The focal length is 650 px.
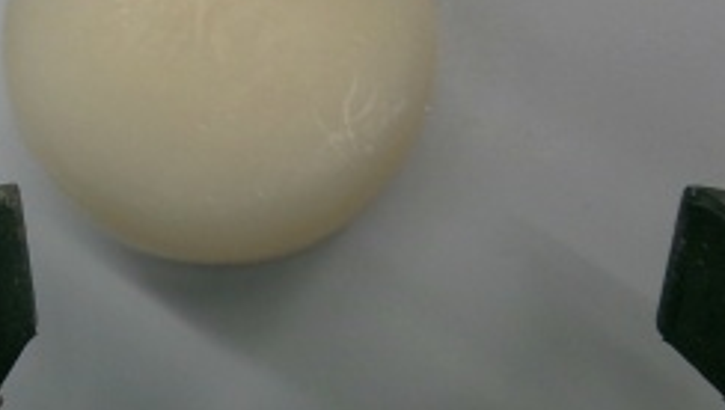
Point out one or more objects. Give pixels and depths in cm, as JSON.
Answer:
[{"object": "cream-white ball", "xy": [221, 46], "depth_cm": 8.6}]

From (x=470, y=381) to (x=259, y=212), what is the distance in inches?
2.02

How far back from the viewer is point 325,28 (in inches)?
3.47

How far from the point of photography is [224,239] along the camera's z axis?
3.55 inches

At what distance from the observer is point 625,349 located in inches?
4.66

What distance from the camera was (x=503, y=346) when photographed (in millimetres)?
117

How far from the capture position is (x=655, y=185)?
0.123 metres

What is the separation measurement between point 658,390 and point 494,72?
2.46 inches

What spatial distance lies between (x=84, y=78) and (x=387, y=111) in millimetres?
43

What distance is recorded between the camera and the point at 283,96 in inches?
3.39

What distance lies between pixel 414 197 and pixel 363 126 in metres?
0.034

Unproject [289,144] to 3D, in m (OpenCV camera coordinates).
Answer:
(-0.010, -0.008, 0.086)

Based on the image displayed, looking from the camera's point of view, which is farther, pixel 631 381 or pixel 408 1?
pixel 631 381

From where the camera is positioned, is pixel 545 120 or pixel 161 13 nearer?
pixel 161 13

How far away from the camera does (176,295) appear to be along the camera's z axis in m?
0.115

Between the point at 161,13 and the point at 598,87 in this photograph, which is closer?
the point at 161,13

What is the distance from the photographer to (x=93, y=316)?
0.114 m

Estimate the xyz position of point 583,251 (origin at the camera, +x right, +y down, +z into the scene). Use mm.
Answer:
(39, 8, 121)
